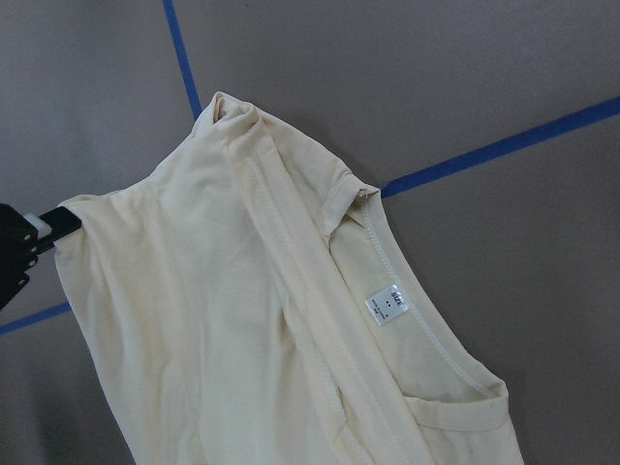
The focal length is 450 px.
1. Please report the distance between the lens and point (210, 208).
Somewhere near 36.2 centimetres.
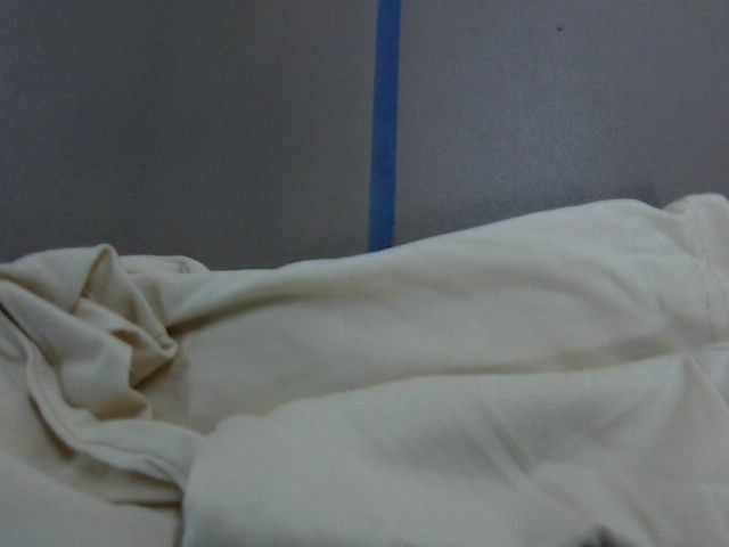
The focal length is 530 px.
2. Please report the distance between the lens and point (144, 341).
Somewhere near 16.6 centimetres.
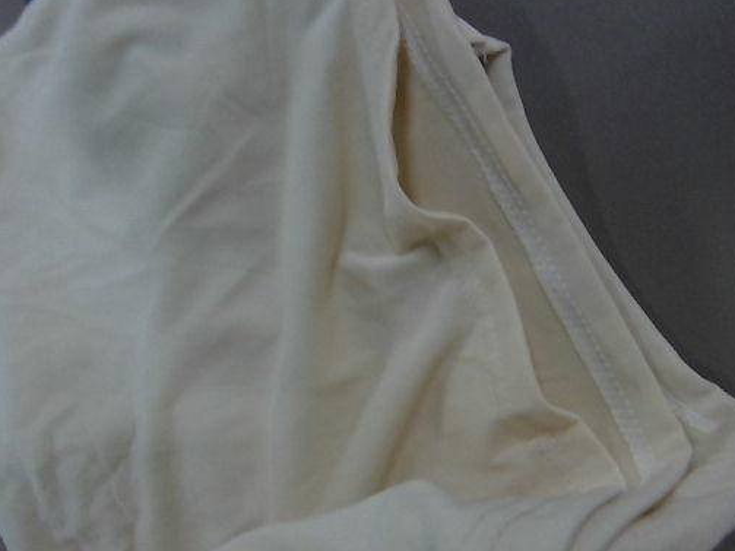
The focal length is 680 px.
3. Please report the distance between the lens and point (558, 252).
Somewhere near 22.3 centimetres.
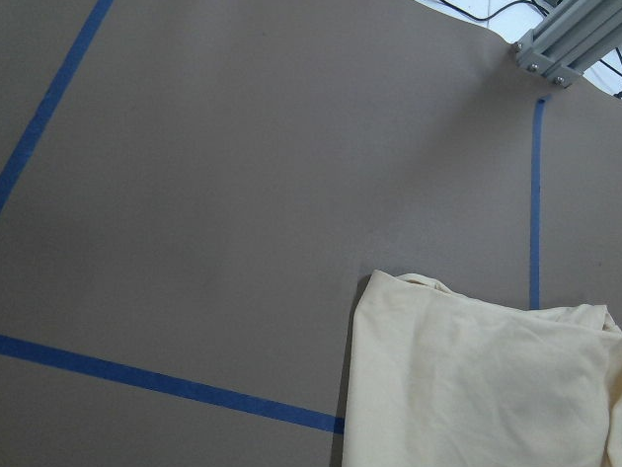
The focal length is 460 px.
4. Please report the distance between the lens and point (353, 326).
Somewhere near 32.1 centimetres.
